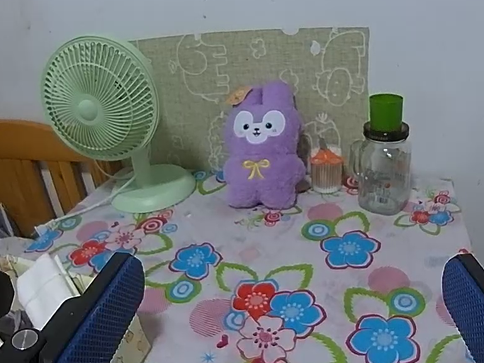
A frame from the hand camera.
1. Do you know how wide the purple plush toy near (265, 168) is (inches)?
4.9in
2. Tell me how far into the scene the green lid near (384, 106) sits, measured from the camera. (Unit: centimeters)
56.1cm
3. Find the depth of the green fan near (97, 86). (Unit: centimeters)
53.3cm
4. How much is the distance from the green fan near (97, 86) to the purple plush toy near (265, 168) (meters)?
0.301m
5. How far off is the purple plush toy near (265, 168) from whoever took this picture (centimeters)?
63.9cm
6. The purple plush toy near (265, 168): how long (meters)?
0.220m
